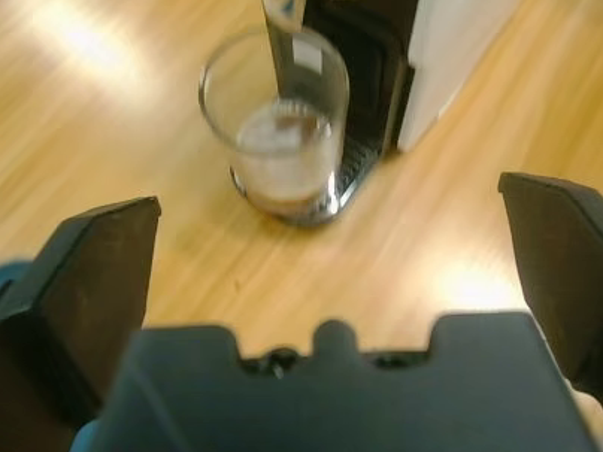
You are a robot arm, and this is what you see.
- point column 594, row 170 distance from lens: 12.0 in
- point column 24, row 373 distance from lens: 3.0 in
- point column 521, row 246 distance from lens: 4.2 in
